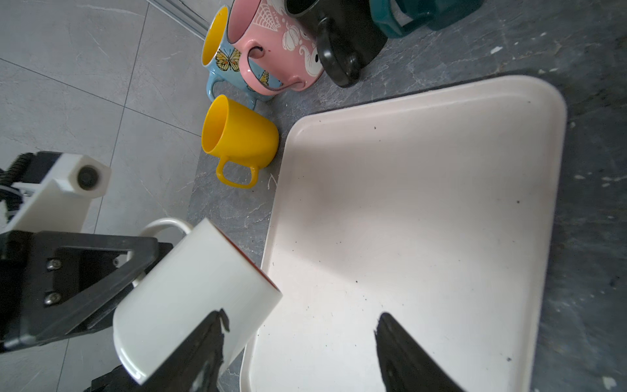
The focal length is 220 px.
depth to the yellow mug at (241, 142): 31.0 centimetres
viewer distance to the point at (362, 181): 24.2 centimetres
the point at (129, 266) camera depth: 15.5 centimetres
distance camera to the point at (168, 326): 12.2 centimetres
